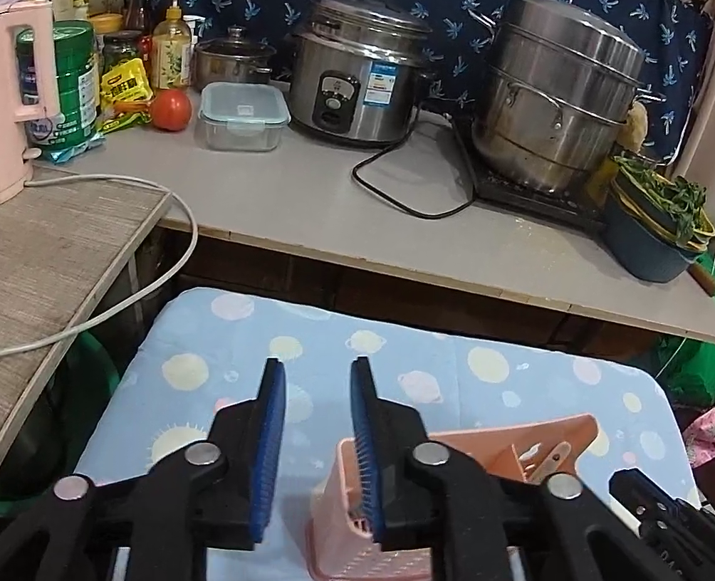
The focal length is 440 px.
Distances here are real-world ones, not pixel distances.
need distance the spot at 329,200 to the spot at 547,386
Round it. Write numbers in words.
thirty-nine centimetres
Compute the norm of the vector from the spot at 222,352 to the spot at 463,481. Round it. Write numbers in words.
forty centimetres
how far the spot at 655,223 from the spot at 528,83
Round it. Write numbers in words.
thirty-two centimetres
Is it the case that the spot at 222,352 is closer to the camera than the spot at 329,200? Return a boolean.
true
Distance of the spot at 463,481 from the lens? Round it. Write numbers in words.
seven centimetres
closer to camera: the spot at 528,83 or the spot at 547,386?
the spot at 547,386
the depth at the spot at 293,258? Round it. Write numbers in words.
sixty-one centimetres
Under 30 centimetres from the camera, the spot at 655,223? Return a boolean.
false
